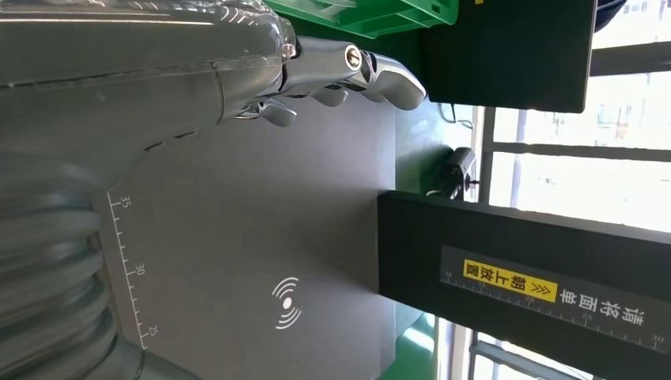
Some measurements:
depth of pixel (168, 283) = 217 mm.
